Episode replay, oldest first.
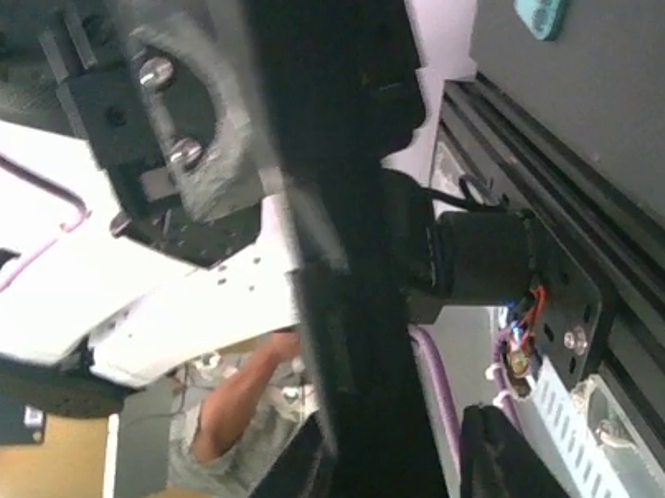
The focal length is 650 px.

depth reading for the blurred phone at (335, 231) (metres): 0.07
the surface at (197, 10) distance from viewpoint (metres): 0.14
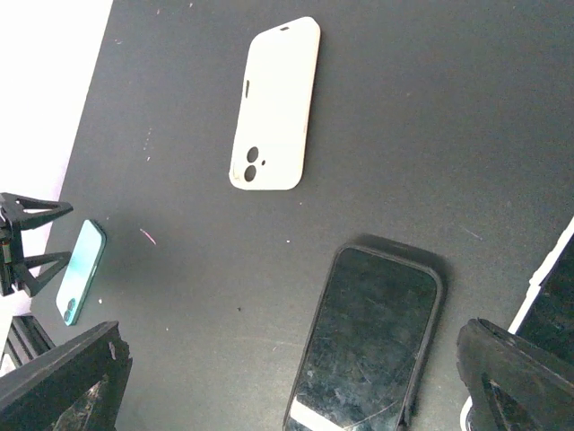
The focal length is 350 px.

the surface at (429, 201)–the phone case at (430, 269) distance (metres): 0.04
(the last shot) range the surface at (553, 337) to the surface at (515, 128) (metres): 0.11
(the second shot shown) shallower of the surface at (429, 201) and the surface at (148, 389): surface at (429, 201)
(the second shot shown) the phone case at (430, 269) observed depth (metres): 0.20
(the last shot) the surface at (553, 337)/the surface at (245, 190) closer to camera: surface at (553, 337)
